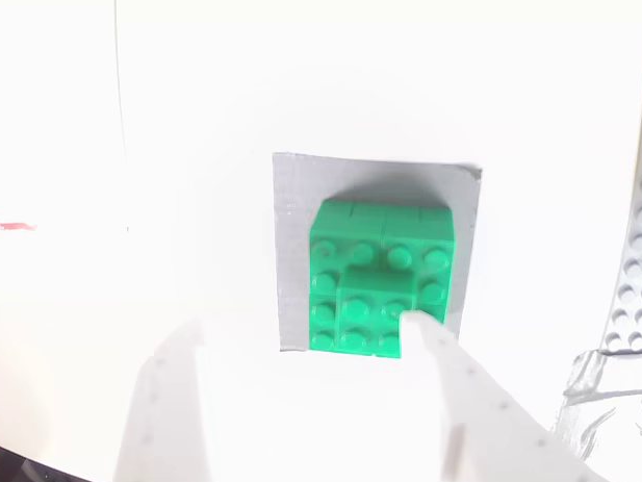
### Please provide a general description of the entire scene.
The photograph looks down on a bright white surface, where green toy building bricks sit on a silver-grey square patch near the centre. A grey studded piece and some shiny silver material are partly visible at the right, while blurred, pale shapes that may be the gripper's fingers extend from the bottom. A dark area is visible in the lower left corner.

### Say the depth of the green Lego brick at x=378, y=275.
about 122 millimetres

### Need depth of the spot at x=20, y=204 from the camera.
about 156 millimetres

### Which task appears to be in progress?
Possibly stacking or picking up toy bricks.

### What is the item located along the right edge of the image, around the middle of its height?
It appears to be part of a light grey plate or strip covered with rows of round studs.

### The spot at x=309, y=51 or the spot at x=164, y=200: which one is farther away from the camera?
the spot at x=164, y=200

